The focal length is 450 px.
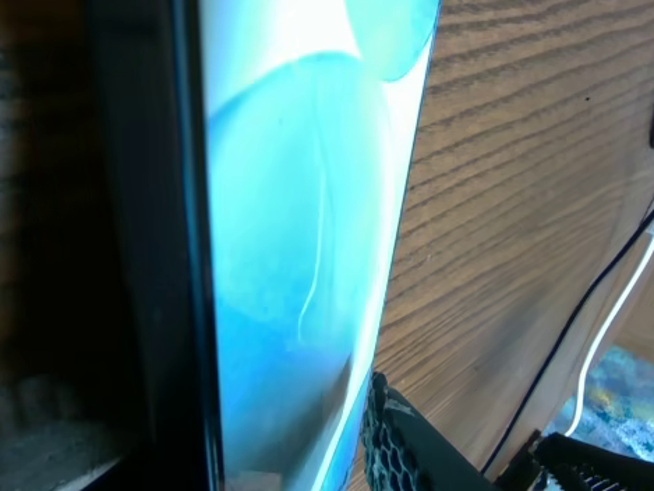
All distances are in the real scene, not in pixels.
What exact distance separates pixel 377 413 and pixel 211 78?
0.225 feet

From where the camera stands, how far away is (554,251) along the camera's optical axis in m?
0.25

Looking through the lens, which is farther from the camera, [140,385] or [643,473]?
[643,473]

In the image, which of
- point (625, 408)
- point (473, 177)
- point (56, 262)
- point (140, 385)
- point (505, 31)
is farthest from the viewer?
point (625, 408)

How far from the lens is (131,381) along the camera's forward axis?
0.255 ft

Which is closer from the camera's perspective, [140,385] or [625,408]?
[140,385]

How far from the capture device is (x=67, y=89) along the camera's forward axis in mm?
52

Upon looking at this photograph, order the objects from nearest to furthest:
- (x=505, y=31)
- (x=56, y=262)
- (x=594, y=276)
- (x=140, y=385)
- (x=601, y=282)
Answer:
(x=56, y=262)
(x=140, y=385)
(x=505, y=31)
(x=594, y=276)
(x=601, y=282)

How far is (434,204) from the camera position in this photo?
0.13 metres

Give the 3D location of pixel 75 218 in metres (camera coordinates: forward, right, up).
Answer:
(0.059, -0.034, 0.004)

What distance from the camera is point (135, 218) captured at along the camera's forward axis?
0.195 feet

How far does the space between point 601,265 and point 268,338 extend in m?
0.38

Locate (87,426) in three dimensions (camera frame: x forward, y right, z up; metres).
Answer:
(0.075, -0.041, -0.031)

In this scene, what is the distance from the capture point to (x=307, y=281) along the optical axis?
7.6 centimetres

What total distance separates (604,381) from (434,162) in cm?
92.5

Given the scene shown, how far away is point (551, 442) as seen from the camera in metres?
0.27

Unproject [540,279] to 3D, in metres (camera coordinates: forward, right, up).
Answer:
(0.257, 0.118, -0.019)

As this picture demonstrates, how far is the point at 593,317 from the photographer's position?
18.52 inches

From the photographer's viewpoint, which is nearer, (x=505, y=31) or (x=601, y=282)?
(x=505, y=31)

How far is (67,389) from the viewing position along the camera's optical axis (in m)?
0.07

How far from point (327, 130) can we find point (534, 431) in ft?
1.96

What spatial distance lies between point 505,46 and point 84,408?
0.13m
